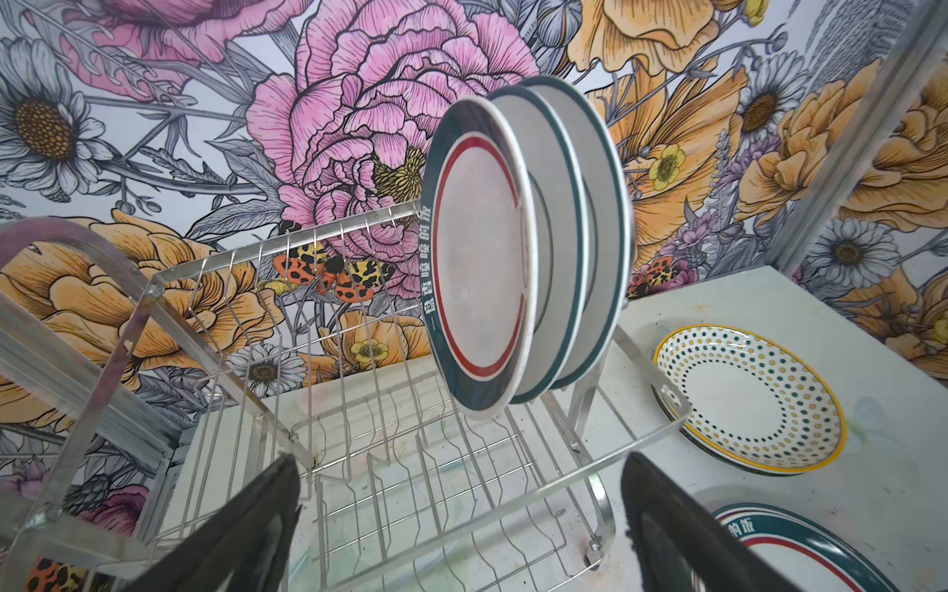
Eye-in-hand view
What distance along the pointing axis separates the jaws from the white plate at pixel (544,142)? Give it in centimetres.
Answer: Close to 10.0 centimeters.
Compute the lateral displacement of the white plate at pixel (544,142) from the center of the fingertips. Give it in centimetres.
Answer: My estimate is 3.9 centimeters to the right.
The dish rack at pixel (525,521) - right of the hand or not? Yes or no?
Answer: yes
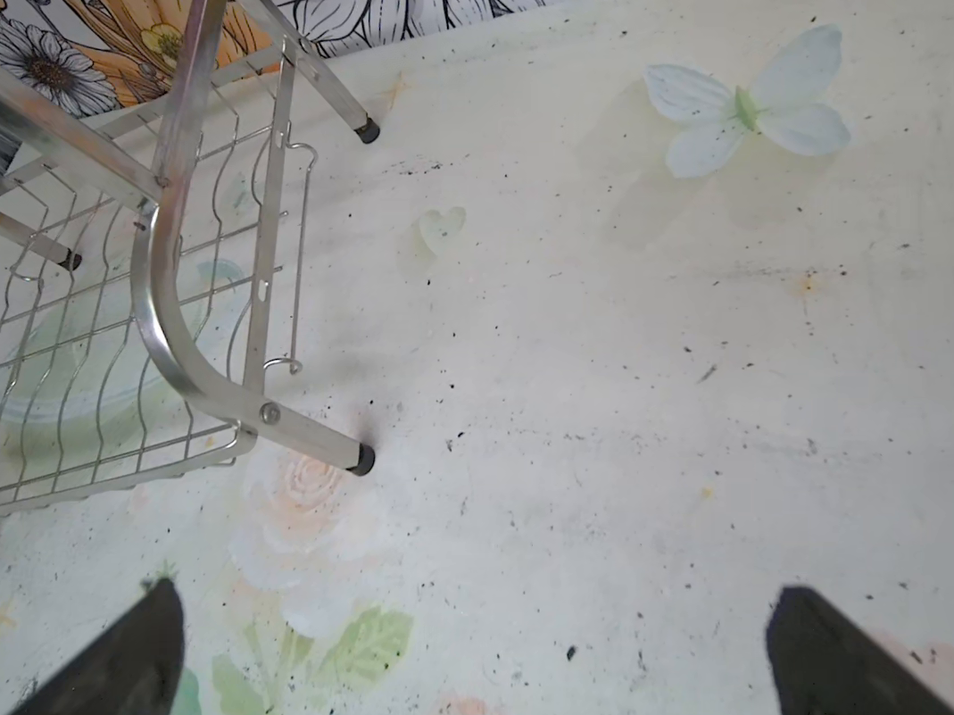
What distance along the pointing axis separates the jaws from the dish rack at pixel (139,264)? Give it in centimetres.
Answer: Close to 15.1 centimeters.
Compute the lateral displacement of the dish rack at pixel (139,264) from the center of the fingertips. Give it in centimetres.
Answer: My estimate is 12.8 centimeters to the left.
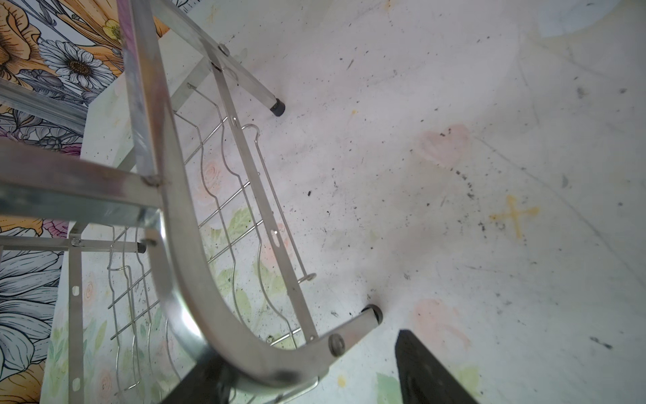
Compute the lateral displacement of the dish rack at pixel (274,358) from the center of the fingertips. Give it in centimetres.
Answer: My estimate is 1.4 centimeters to the left.
